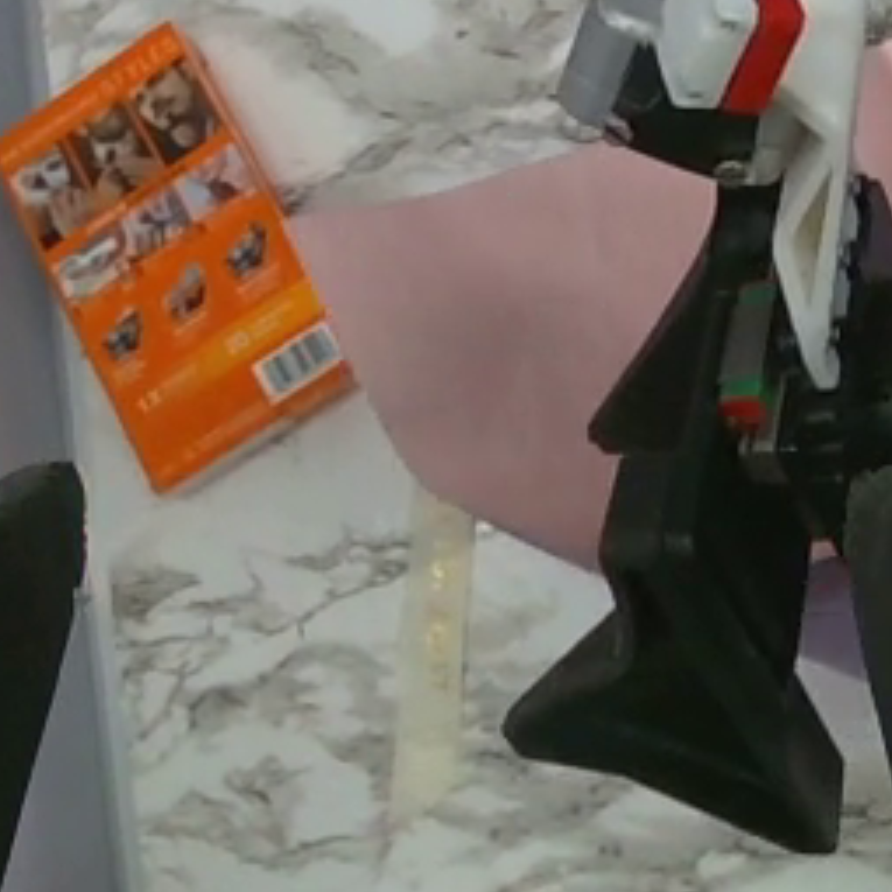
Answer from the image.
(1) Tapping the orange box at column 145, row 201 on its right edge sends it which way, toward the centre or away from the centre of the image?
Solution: Away from the centre.
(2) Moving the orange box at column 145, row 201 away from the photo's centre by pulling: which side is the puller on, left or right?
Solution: Left.
